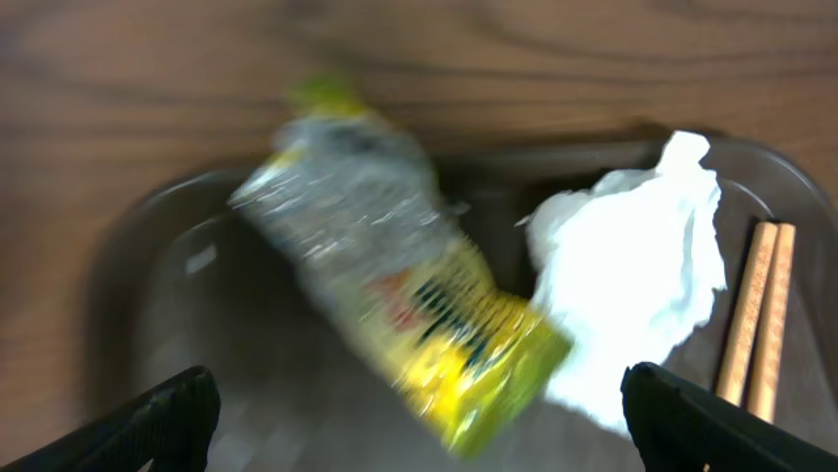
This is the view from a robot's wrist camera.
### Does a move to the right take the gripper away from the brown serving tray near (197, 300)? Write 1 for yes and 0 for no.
1

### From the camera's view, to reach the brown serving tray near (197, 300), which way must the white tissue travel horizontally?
left

